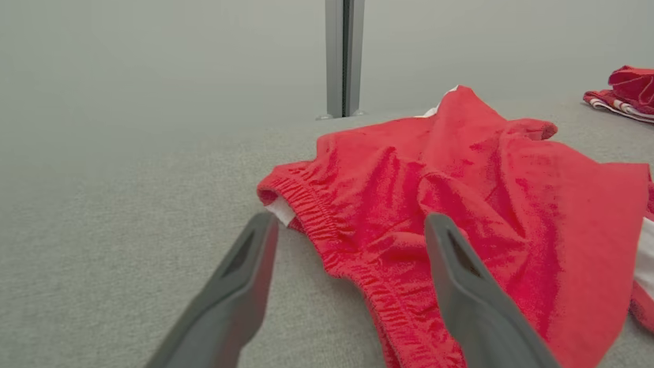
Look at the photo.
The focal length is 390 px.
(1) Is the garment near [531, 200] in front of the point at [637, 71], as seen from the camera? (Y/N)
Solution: Y
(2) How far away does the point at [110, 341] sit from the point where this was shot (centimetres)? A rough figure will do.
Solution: 19 cm
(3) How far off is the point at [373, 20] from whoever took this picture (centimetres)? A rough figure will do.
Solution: 67 cm
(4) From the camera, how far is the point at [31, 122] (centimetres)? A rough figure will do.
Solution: 64 cm
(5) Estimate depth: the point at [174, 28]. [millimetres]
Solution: 609 mm
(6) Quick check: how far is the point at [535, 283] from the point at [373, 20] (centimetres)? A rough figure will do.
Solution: 59 cm
